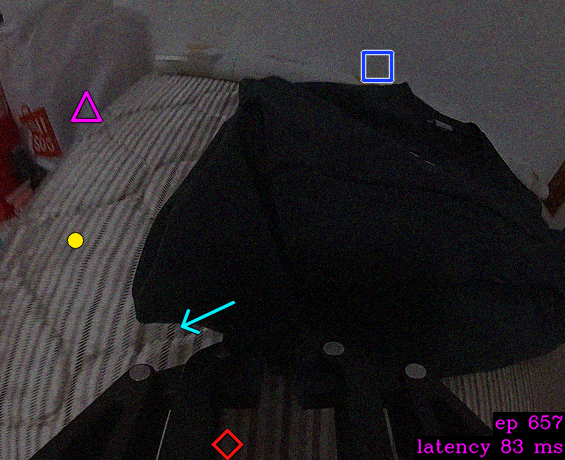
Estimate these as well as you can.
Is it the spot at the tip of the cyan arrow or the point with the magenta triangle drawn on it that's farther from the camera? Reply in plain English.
The point with the magenta triangle drawn on it is more distant.
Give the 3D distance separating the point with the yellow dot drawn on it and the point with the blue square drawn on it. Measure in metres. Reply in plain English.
That's roughly 0.431 metres.
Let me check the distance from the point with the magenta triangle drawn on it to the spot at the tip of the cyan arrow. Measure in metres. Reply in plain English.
I'd say 0.352 metres.
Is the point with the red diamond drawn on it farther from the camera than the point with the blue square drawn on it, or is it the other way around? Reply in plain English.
I'd go with the point with the blue square drawn on it.
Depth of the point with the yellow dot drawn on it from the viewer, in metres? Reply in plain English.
The depth is 0.133 metres.
